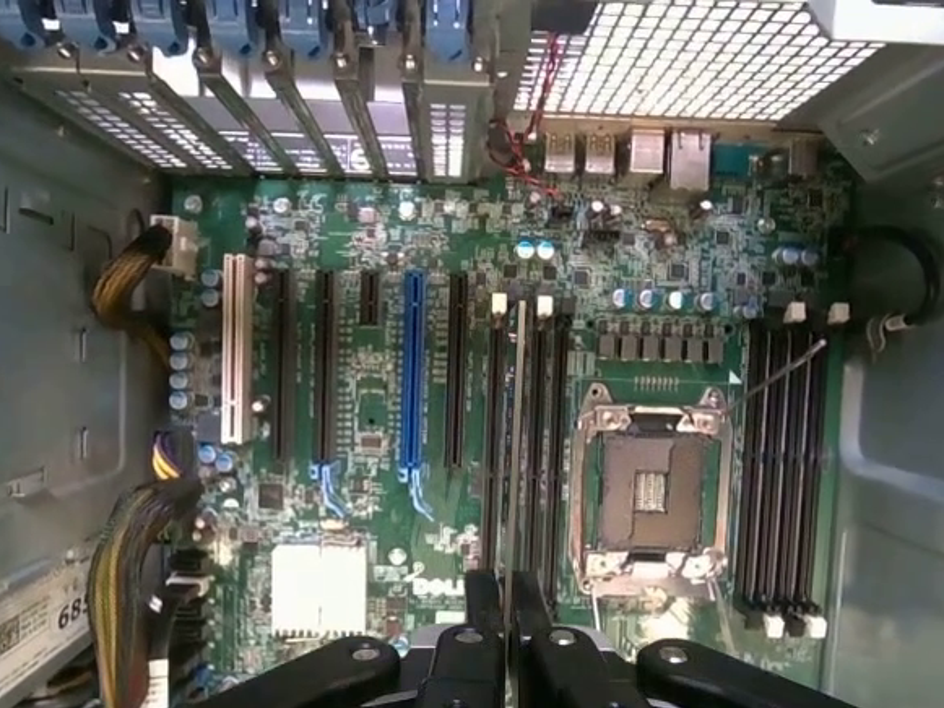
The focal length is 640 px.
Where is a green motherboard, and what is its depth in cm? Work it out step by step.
Location: (350, 510)
Edges: (173, 409), (744, 414)
Apparent span = √((744 - 173)² + (414 - 409)²) = 571 px
True span ≈ 27.2 cm
Depth = focal length · true span / apparent span = 640 · 27.2 / 571 = 30.5 cm
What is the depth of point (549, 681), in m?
0.095
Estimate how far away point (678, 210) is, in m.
0.300
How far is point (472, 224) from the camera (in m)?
0.300
